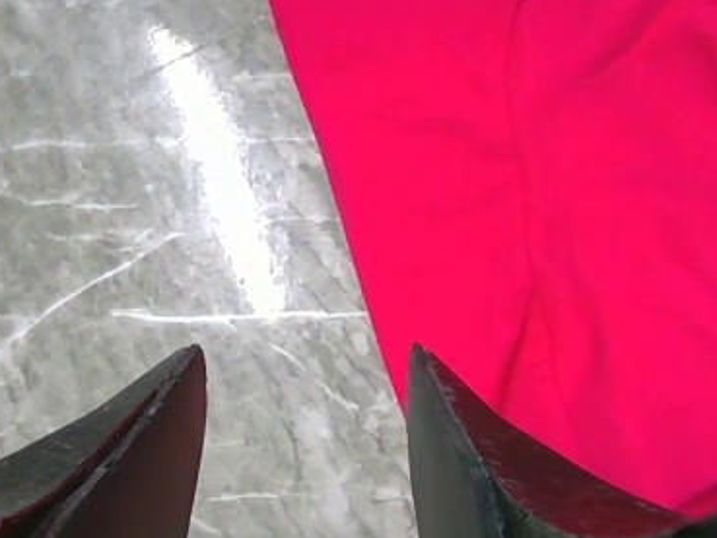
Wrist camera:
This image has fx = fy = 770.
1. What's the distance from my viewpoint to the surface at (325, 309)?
32.1 cm
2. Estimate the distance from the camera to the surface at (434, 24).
31.8 cm
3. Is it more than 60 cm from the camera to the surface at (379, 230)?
No
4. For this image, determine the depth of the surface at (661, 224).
29.0 cm
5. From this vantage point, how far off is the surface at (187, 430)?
13.0 cm
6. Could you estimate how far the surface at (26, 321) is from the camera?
35.0 cm
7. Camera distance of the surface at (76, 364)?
34.3 cm
